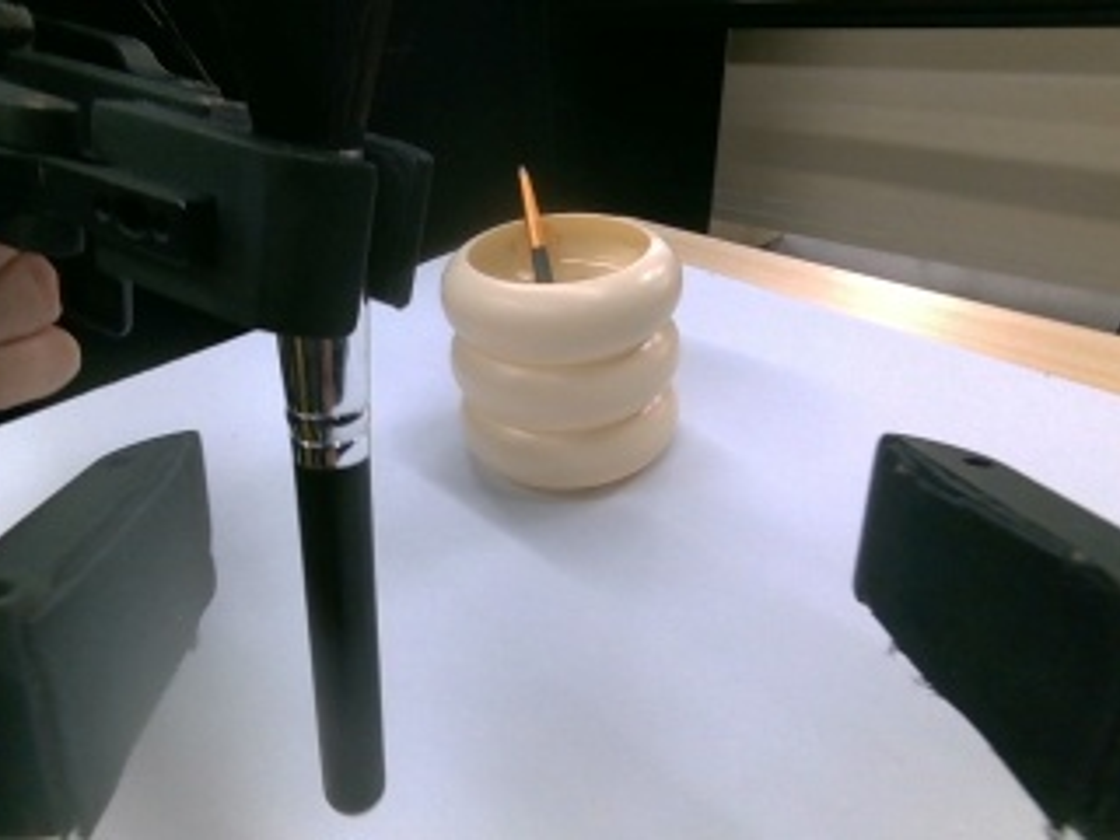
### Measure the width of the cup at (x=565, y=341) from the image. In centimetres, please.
9.5 centimetres

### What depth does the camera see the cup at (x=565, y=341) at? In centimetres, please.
29.1 centimetres

